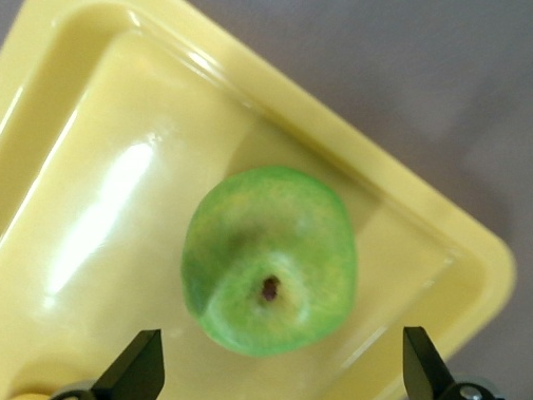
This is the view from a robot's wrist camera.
deeper object, the green fruit at x=269, y=259 vs the tray at x=121, y=103: The tray.
the green fruit at x=269, y=259 - width: 7.1 cm.
Distance (the green fruit at x=269, y=259, the tray at x=121, y=103): 10.3 cm.
